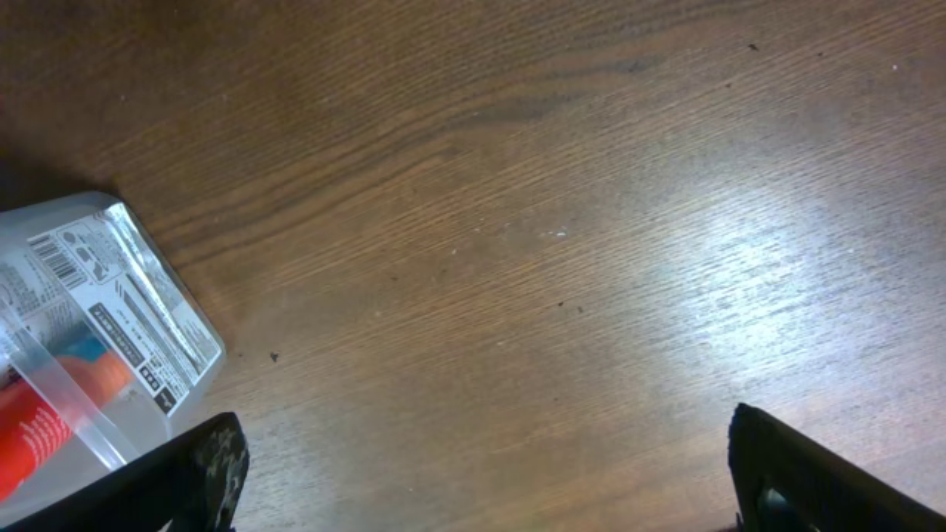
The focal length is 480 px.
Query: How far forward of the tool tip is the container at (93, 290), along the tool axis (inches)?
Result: 4.0in
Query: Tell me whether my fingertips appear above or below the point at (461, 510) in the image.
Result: above
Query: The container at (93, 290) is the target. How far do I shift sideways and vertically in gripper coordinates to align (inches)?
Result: 6.1in to the left, 0.8in down
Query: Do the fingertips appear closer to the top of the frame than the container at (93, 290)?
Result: no
